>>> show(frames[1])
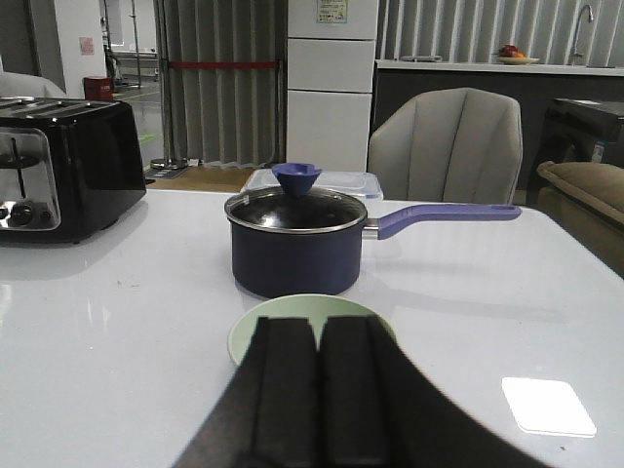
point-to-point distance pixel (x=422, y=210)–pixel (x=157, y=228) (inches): 17.3
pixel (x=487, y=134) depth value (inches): 52.5
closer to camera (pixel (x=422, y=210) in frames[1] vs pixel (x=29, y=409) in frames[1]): pixel (x=29, y=409) in frames[1]
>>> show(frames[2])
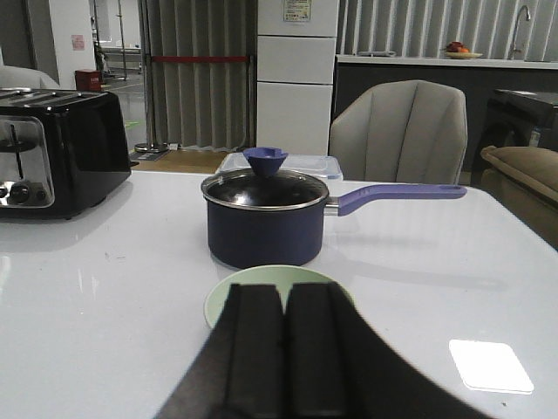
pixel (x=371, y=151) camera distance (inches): 56.5
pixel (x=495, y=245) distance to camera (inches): 24.1
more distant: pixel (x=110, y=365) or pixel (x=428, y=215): pixel (x=428, y=215)
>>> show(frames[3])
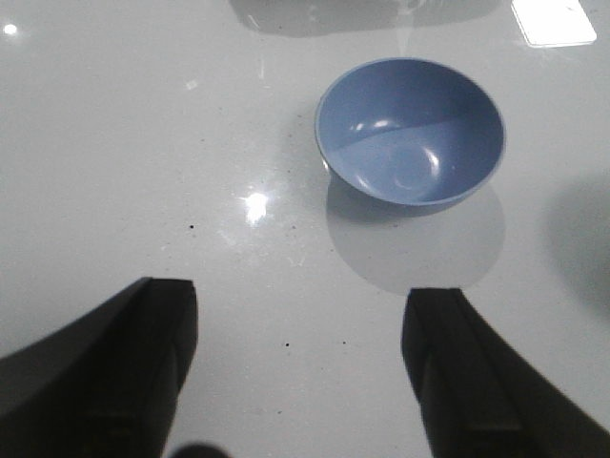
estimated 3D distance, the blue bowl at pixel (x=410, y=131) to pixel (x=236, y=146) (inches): 5.7
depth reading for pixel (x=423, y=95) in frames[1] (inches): 57.9
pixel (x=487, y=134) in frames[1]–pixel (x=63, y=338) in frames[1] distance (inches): 46.3
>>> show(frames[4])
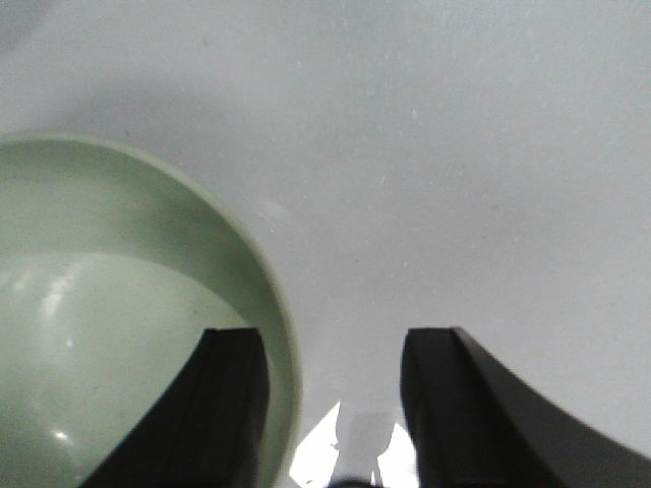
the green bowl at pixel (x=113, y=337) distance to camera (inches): 6.8
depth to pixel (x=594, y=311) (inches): 6.7
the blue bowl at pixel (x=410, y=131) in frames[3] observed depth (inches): 15.4
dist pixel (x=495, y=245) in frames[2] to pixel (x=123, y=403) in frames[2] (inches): 20.3
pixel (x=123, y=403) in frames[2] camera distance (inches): 13.7
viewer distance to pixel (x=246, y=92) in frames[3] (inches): 16.5
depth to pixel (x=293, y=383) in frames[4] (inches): 6.7
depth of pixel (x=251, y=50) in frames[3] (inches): 17.5
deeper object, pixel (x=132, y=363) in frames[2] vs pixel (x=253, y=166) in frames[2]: pixel (x=253, y=166) in frames[2]
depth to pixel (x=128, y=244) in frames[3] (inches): 13.7
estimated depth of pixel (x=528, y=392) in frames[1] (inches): 15.7
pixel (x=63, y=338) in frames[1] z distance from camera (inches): 19.4
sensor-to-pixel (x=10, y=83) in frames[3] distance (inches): 16.7
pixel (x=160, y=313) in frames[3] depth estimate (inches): 4.0
